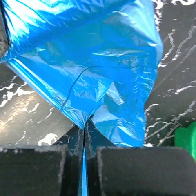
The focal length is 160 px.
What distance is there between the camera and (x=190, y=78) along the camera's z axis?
25.5 centimetres

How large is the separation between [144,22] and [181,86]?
19.4 centimetres

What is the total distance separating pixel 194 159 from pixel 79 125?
87 millimetres

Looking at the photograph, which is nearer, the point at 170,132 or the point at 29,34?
the point at 29,34

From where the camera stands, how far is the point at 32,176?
30mm

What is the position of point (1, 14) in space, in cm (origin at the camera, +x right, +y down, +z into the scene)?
(-4.0, -3.5, 6.3)

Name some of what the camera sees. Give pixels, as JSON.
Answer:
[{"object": "trash bag", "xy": [89, 61]}]

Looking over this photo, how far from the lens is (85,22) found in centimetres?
7.2

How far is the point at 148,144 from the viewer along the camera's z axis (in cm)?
24.2

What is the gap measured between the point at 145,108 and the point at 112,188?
225 mm

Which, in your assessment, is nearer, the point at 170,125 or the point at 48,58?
the point at 48,58

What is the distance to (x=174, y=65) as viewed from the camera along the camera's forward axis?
0.833ft

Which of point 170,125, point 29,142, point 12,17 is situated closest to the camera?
point 12,17

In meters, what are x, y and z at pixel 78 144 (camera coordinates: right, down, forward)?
(-0.010, 0.024, 0.083)

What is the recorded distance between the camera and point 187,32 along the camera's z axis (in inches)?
10.22

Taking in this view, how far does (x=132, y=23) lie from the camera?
0.086 m

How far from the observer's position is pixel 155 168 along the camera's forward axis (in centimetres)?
3.2

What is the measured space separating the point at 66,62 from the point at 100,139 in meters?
0.051
